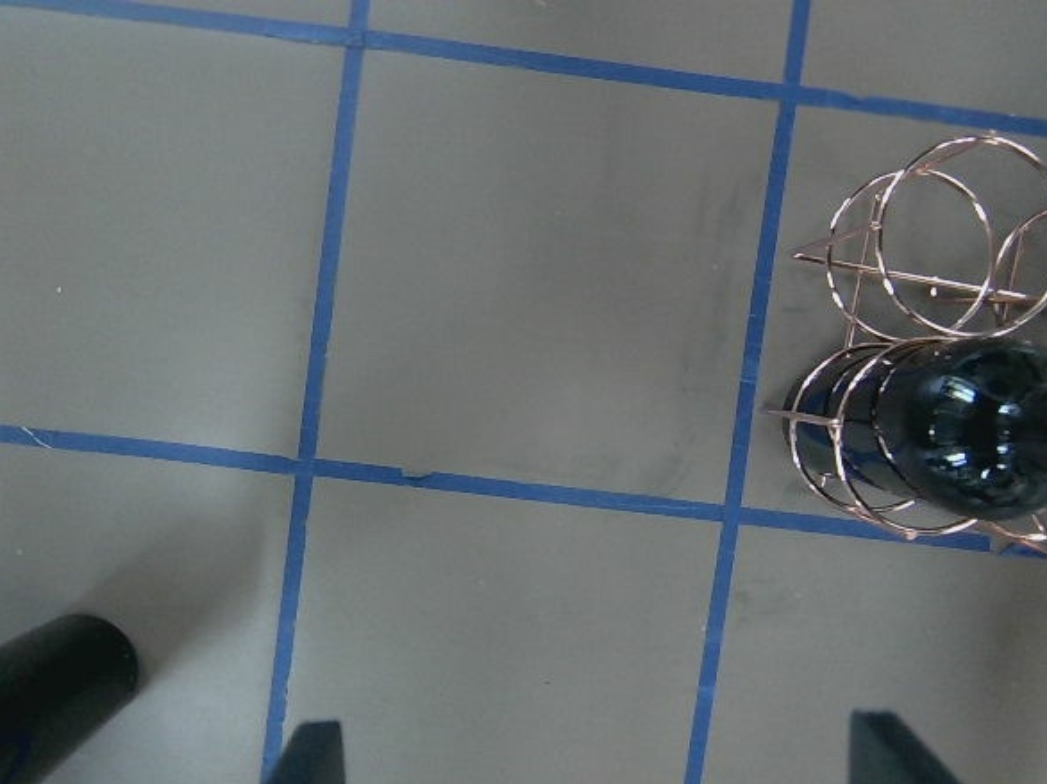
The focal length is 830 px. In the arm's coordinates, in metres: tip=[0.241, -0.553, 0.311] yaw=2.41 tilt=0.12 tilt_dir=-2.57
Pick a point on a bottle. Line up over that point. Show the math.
Bottle: at (976, 427)
Where the gripper would land: (535, 530)
Offset right in the image ≈ 0.157 m
Offset up in the image ≈ 0.055 m
Image right, in the arm's axes = (cos(yaw), sin(yaw)) = (cos(2.41), sin(2.41)) = (-0.744, 0.668)
Image up, in the arm's axes = (-sin(yaw), cos(yaw)) = (-0.668, -0.744)
Move = offset right × image right + offset up × image up = 0.157 × (-0.744, 0.668) + 0.055 × (-0.668, -0.744) = (-0.154, 0.064) m
New position = tip + move = (0.241, -0.553) + (-0.154, 0.064) = (0.087, -0.489) m
Length of the move = √((-0.154)² + 0.064²) = 0.167 m
Lined up to begin with (within 0.02 m)? 0.167 ≥ 0.02, so no
